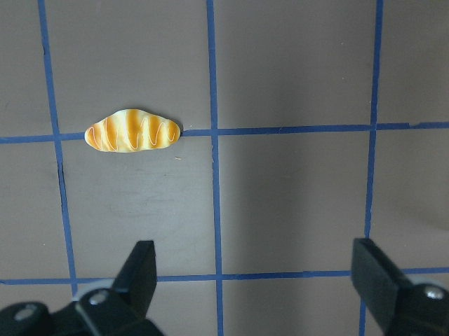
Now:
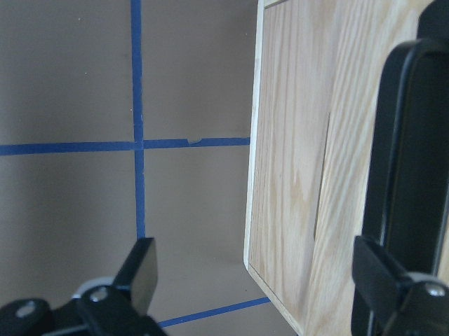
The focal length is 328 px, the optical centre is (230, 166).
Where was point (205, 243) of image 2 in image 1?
[418, 208]
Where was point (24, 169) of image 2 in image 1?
[300, 142]
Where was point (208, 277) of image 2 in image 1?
[419, 238]
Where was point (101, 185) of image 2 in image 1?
[345, 156]
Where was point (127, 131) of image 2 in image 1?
[366, 117]
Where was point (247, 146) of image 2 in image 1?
out of view
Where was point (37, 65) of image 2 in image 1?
[315, 75]
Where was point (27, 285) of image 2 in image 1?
[293, 223]
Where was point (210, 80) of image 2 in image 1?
[428, 78]
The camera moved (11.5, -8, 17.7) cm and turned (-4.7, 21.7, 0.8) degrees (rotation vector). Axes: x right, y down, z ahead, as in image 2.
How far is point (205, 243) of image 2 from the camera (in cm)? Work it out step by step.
Same point in image 1: (418, 208)
Lens distortion: small
Without the rotation = (418, 208) rotated by (4.7, -21.7, -0.8) degrees = (276, 176)
Parallax in x = 276 - 205 = 71 px
Pixels from centre = 276 - 230 = 46 px
Depth = (focal length * move right - pixels from centre * move ahead) / parallax = (328 * 11.5 - 46 * 17.7) / 71 = (3772 - 814.2) / 71 = 2957.8 / 71 = 41.7 cm
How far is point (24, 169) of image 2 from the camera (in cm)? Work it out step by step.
Same point in image 1: (300, 142)
Lens distortion: small
Without the rotation = (300, 142) rotated by (4.7, -21.7, -0.8) degrees = (174, 115)
Parallax in x = 174 - 24 = 150 px
Pixels from centre = 174 - 230 = -56 px
Depth = (focal length * move right - pixels from centre * move ahead) / parallax = (328 * 11.5 - (-56) * 17.7) / 150 = (3772 - (-991.2)) / 150 = 4763.2 / 150 = 31.8 cm
